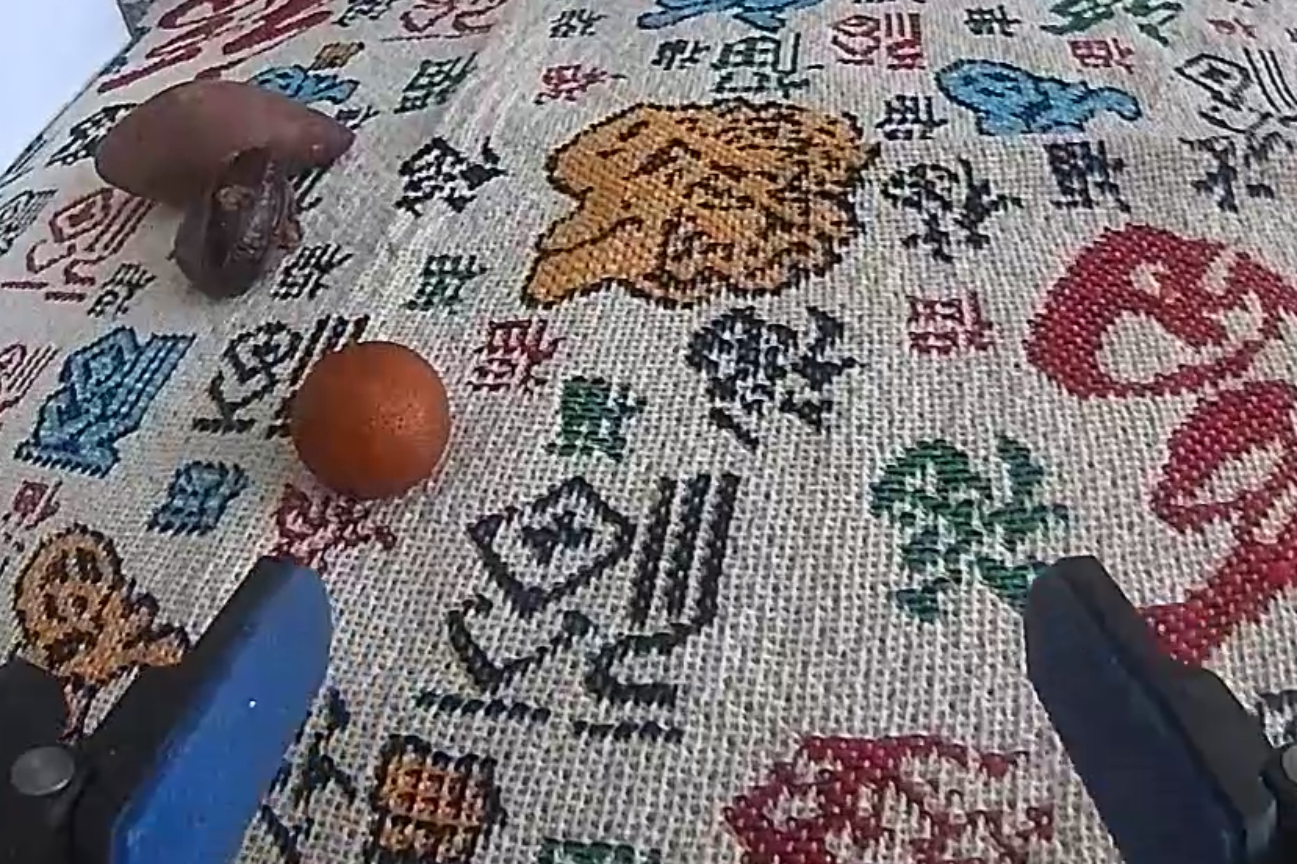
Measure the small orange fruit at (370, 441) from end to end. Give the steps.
Actual size: about 3.0 cm
Edges: (370, 343), (370, 498)
Size in pixels = 498 - 343 = 155 px
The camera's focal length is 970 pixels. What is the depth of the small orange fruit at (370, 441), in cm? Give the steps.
Depth = focal length * actual size / size in pixels = 970 * 3.0 / 155 = 18.8 cm
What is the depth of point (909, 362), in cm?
19.6
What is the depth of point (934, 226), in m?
0.23
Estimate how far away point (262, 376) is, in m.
0.22
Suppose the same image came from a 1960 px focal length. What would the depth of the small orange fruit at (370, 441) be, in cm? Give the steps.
Depth = focal length * actual size / size in pixels = 1960 * 3.0 / 155 = 37.9 cm
